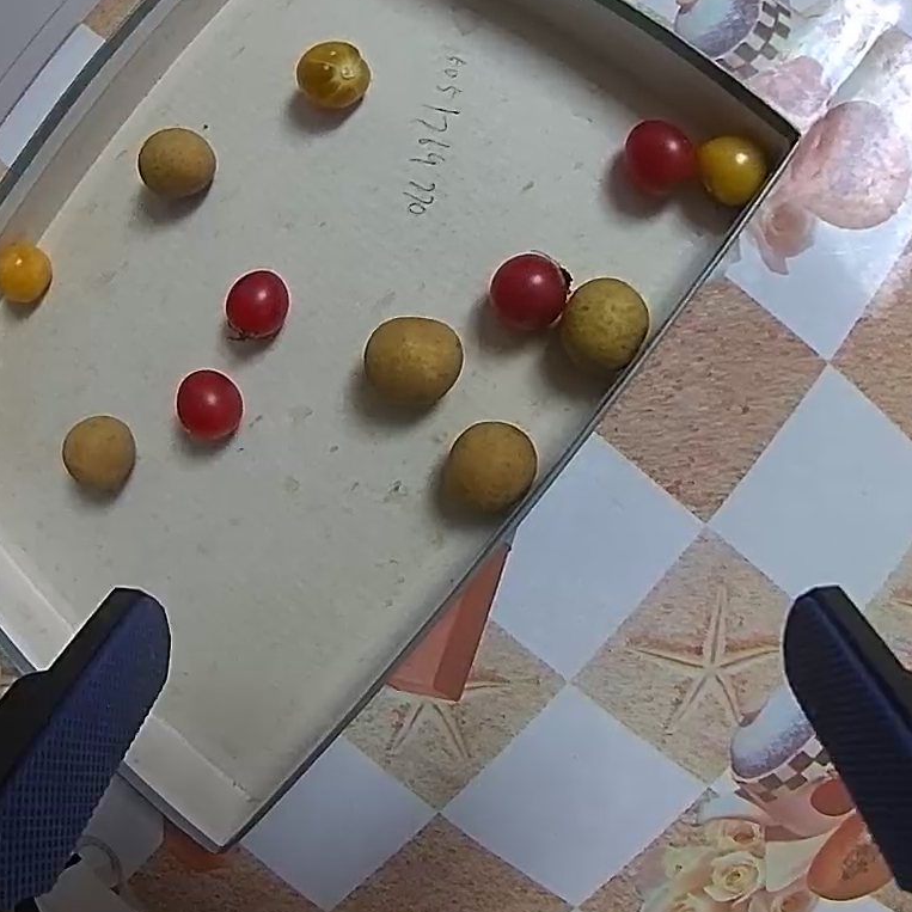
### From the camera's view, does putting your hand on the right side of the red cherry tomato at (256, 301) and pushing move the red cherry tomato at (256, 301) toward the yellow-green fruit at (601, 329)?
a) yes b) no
b

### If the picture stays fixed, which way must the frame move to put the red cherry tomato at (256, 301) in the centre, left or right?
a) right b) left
b

